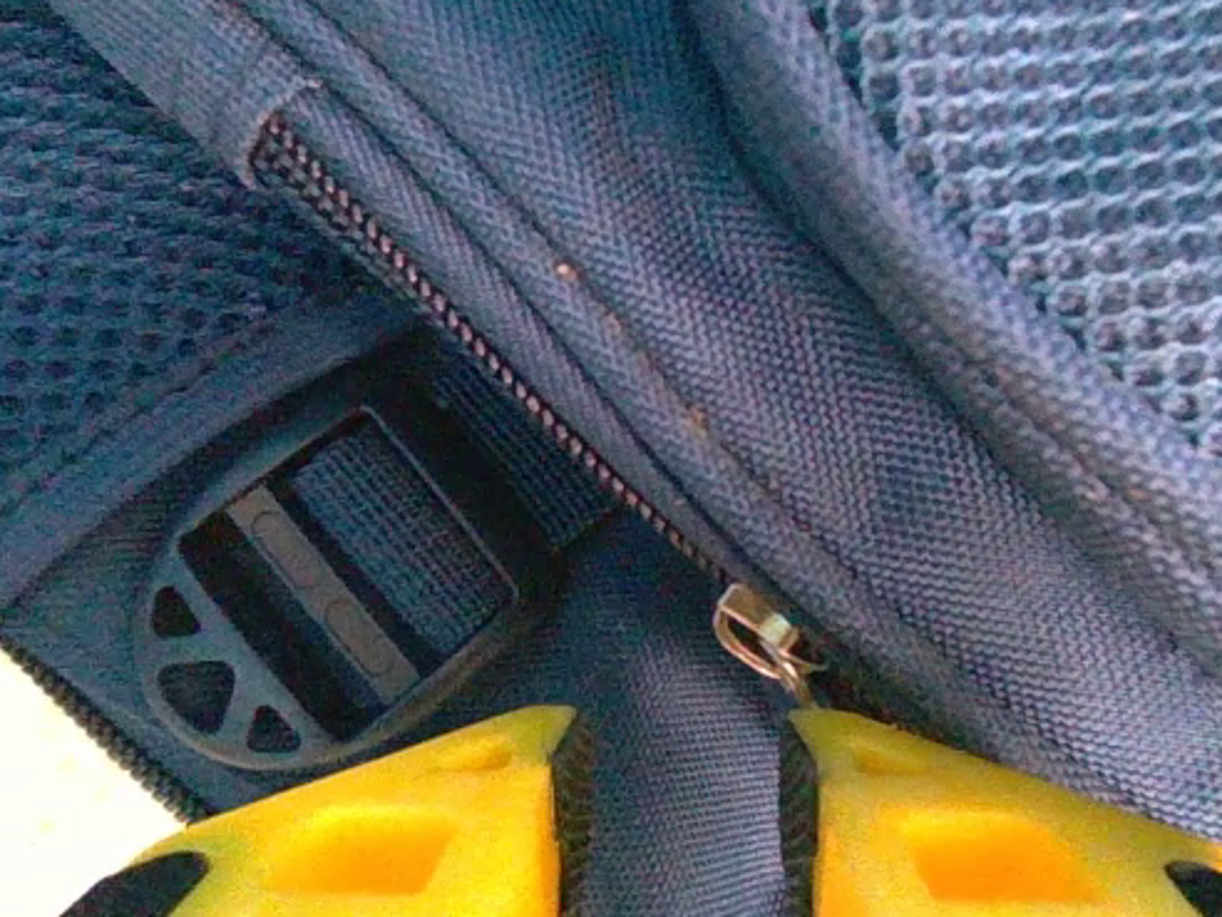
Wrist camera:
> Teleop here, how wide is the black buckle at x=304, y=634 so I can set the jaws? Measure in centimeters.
About 4.0 cm.
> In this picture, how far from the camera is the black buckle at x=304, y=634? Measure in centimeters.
About 9.7 cm.
